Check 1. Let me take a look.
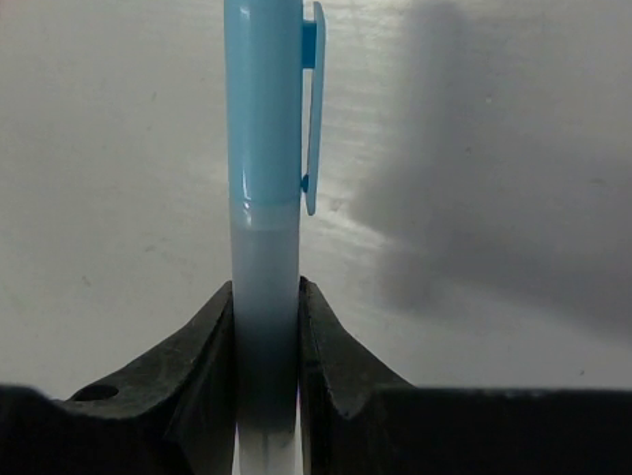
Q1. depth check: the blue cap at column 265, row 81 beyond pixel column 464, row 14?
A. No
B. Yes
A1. A

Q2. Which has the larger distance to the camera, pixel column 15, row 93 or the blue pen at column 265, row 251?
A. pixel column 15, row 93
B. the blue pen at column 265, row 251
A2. A

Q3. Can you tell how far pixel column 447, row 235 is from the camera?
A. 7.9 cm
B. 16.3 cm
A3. B

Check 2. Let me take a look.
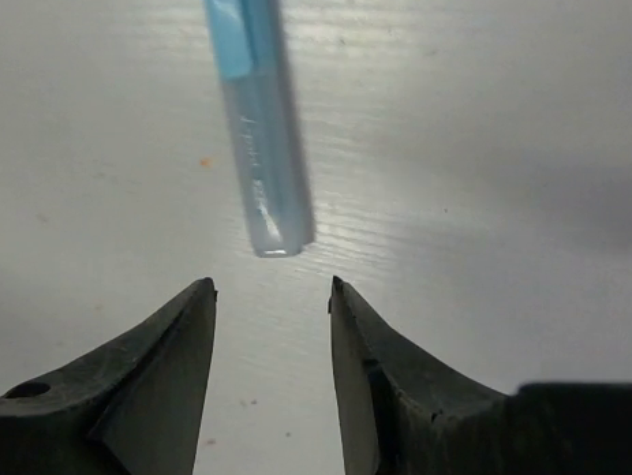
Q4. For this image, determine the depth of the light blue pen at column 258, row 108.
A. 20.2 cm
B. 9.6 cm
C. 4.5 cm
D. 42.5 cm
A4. A

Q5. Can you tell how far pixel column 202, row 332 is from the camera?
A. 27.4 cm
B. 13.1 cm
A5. B

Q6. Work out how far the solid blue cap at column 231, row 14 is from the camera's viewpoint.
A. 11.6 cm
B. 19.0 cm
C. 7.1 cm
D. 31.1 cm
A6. B

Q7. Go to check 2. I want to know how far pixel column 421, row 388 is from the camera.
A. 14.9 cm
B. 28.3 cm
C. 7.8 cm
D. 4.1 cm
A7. C

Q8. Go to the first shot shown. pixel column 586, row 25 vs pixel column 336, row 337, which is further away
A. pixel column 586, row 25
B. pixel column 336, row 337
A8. A

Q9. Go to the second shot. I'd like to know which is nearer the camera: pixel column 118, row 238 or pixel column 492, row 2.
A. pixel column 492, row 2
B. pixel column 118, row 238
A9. A

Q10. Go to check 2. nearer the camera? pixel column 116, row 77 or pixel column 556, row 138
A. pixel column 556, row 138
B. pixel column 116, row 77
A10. A

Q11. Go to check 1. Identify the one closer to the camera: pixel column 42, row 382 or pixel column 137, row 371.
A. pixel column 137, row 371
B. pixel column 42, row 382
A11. A

